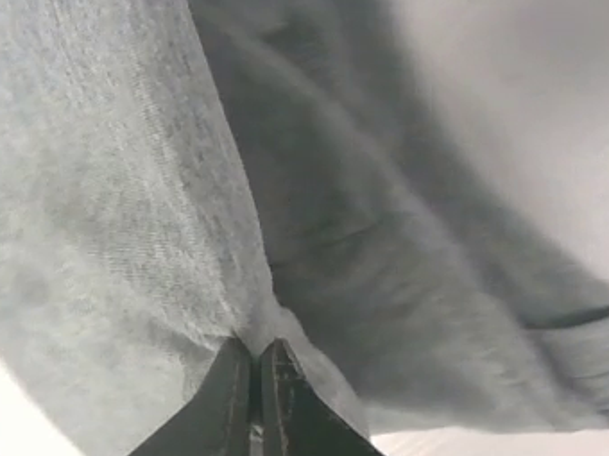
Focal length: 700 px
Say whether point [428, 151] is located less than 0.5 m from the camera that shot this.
Yes

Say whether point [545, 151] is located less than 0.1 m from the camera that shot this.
No

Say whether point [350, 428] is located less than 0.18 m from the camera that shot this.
Yes

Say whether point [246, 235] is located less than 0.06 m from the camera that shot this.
No

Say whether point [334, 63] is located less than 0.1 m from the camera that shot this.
No

